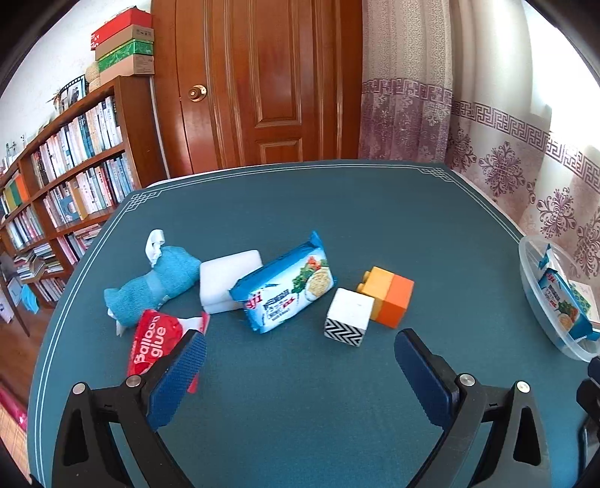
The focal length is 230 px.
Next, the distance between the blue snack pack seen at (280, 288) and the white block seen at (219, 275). Roughly 5.9 cm
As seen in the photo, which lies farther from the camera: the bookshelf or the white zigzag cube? The bookshelf
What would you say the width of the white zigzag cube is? Roughly 3.0 cm
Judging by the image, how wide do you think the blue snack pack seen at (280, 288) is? Roughly 4.6 cm
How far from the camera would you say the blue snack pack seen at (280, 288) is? Roughly 16.8 cm
